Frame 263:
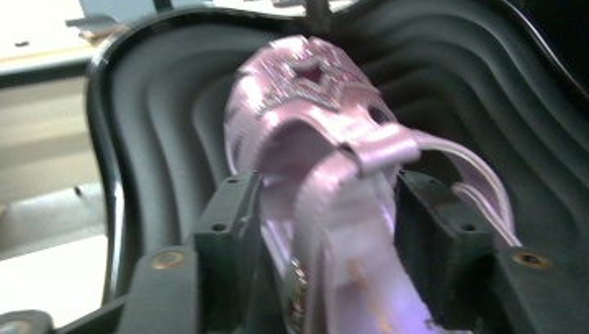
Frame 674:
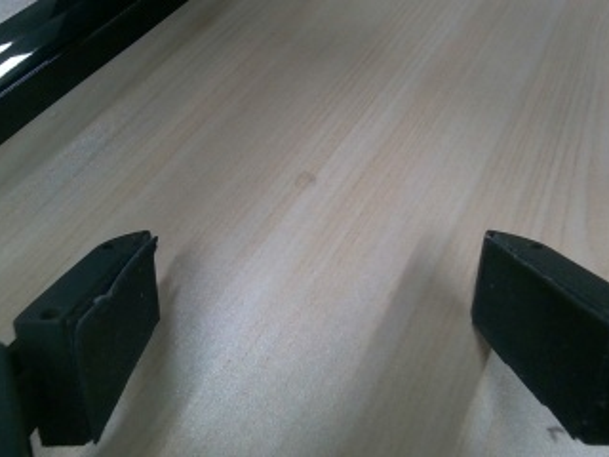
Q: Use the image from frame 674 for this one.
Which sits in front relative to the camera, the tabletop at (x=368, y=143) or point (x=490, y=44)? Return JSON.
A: {"result": "tabletop at (x=368, y=143)"}
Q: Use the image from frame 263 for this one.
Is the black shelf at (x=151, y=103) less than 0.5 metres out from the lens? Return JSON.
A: {"result": true}
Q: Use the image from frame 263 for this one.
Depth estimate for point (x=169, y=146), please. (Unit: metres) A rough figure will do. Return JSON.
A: {"result_m": 0.19}
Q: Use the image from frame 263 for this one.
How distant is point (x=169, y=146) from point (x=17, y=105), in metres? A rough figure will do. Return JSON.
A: {"result_m": 1.39}
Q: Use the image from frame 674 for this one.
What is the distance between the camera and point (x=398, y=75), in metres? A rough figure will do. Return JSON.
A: {"result_m": 0.15}
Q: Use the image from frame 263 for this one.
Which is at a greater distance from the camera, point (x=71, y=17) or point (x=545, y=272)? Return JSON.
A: {"result": "point (x=71, y=17)"}
